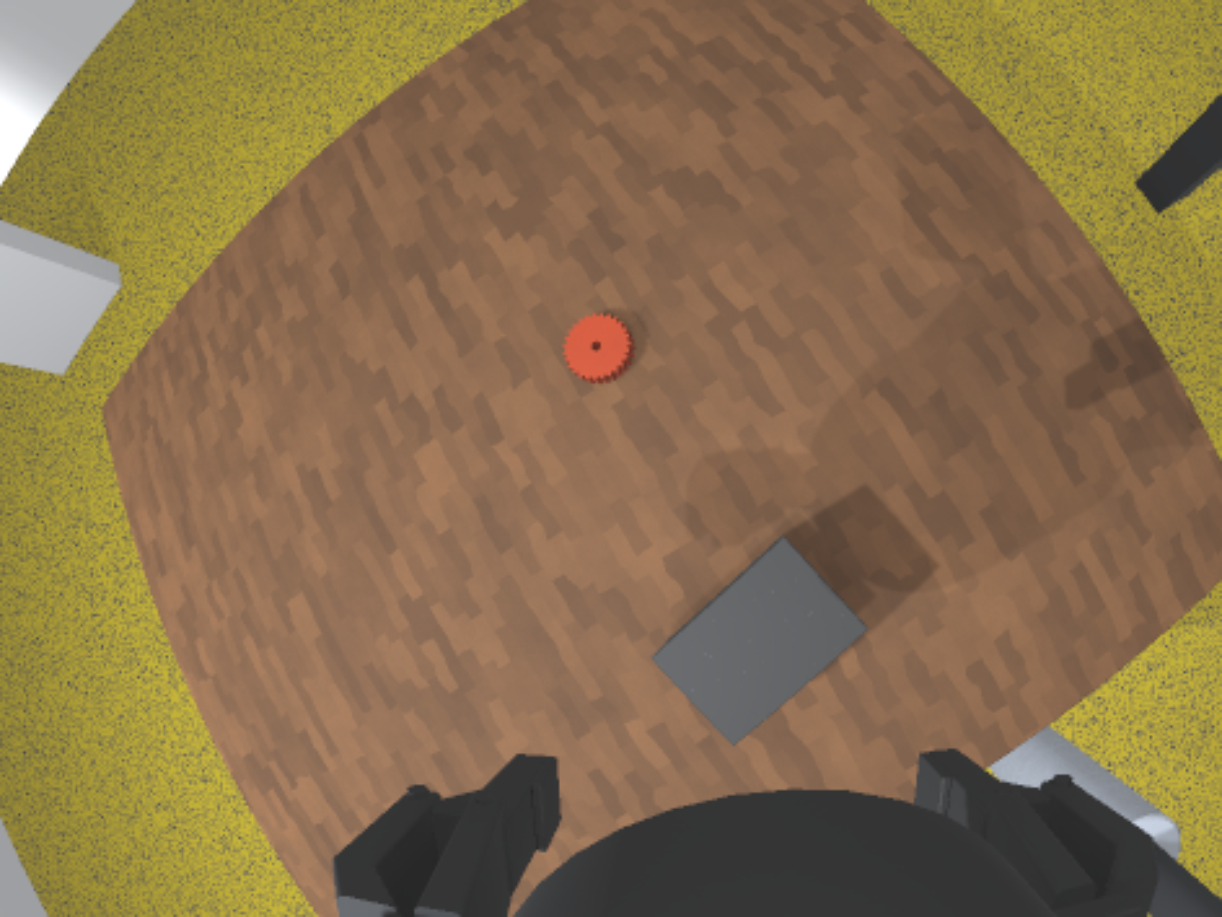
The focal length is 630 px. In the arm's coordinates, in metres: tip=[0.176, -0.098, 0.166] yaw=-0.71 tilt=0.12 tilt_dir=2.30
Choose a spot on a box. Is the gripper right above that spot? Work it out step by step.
Box: pixel (759, 641)
Going straight down, the gripper lands at: (763, 637)
Error right in the picture ≈ -0.002 m
Error up in the picture ≈ -0.002 m
Picture right, in the arm's axes = (cos(yaw), sin(yaw)) = (cos(-0.71), sin(-0.71)) = (0.758, -0.652)
Picture up, in the arm's axes = (-sin(yaw), cos(yaw)) = (0.652, 0.758)
Move = error right · picture right + error up · picture up = -0.002 · (0.758, -0.652) + (-0.002) · (0.652, 0.758) = (-0.003, 0.000) m
New position = tip + move = (0.176, -0.098) + (-0.003, 0.000) = (0.173, -0.098) m
Distance to move = √((-0.003)² + 0.000²) = 0.003 m
Lined up (within 0.02 m)? 0.003 < 0.02, so yes
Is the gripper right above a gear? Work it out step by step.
Gear: pixel (599, 348)
Going straight down, the gripper lands at: (763, 637)
Error right in the picture ≈ -0.123 m
Error up in the picture ≈ 0.199 m
Picture right, in the arm's axes = (cos(yaw), sin(yaw)) = (cos(-0.71), sin(-0.71)) = (0.758, -0.652)
Picture up, in the arm's axes = (-sin(yaw), cos(yaw)) = (0.652, 0.758)
Move = error right · picture right + error up · picture up = -0.123 · (0.758, -0.652) + 0.199 · (0.652, 0.758) = (0.037, 0.231) m
New position = tip + move = (0.176, -0.098) + (0.037, 0.231) = (0.213, 0.133) m
Distance to move = √(0.037² + 0.231²) = 0.234 m
Lined up (within 0.02 m)? 0.234 ≥ 0.02, so no
